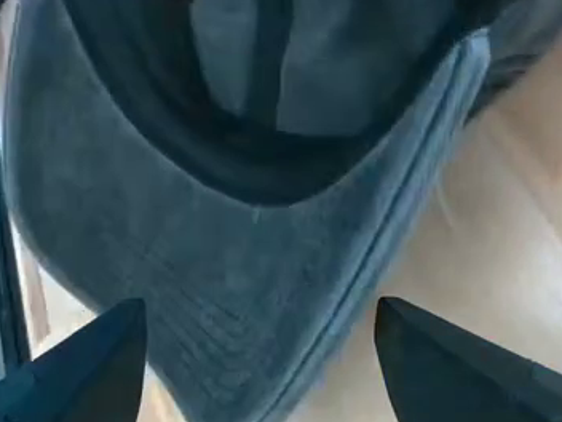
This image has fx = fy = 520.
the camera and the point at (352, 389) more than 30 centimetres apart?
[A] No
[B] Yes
A
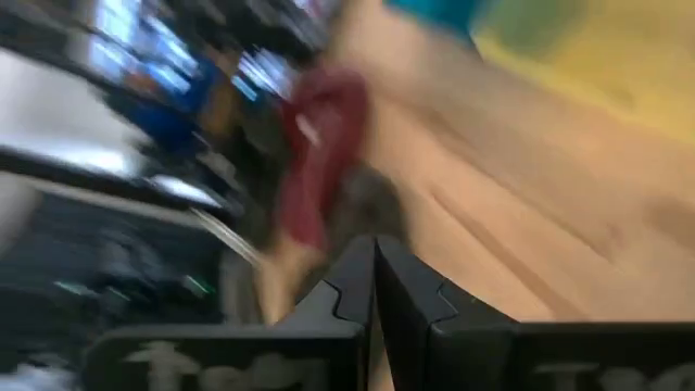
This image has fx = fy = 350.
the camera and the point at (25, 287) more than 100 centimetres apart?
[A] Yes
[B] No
A
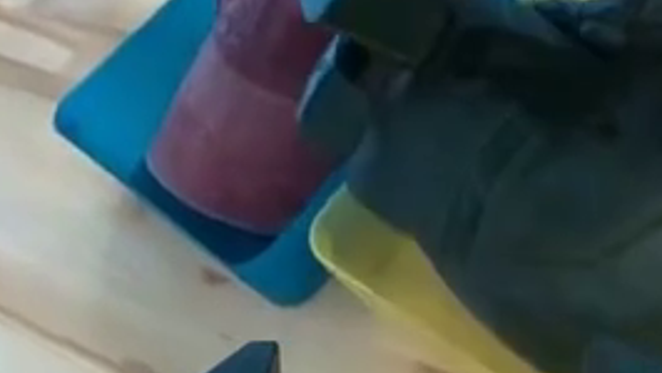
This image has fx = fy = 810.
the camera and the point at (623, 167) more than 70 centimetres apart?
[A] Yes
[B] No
B
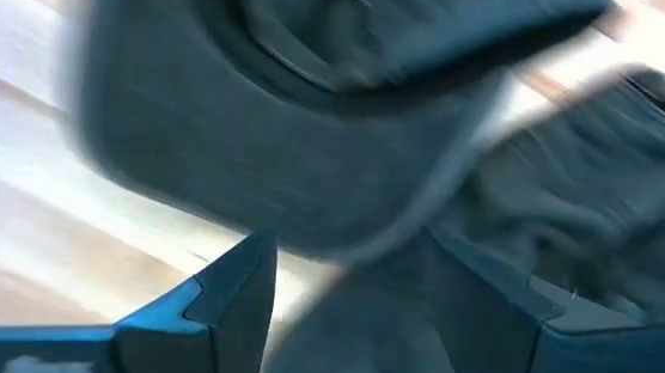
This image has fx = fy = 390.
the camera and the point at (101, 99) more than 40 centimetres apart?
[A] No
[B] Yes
A
